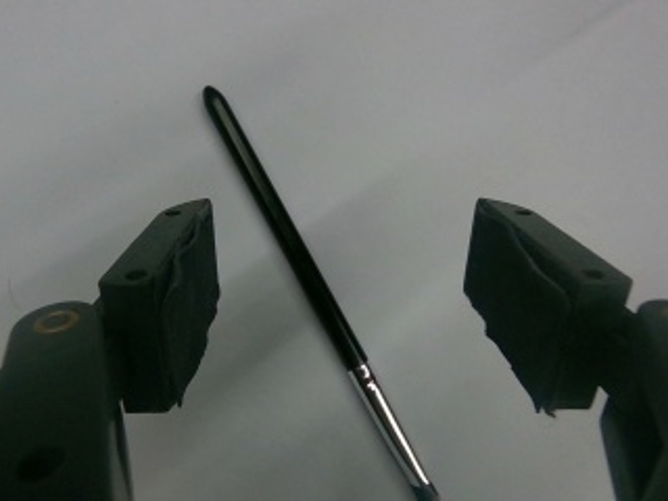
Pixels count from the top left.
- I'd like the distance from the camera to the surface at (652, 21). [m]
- Around 0.20 meters.
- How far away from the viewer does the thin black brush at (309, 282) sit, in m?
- Around 0.15 meters.
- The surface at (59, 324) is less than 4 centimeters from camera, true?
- Nope.
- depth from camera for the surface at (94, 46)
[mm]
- Around 146 millimeters.
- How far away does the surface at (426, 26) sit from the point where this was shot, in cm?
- Around 18 centimeters.
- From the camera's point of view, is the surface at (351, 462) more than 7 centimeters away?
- Yep.
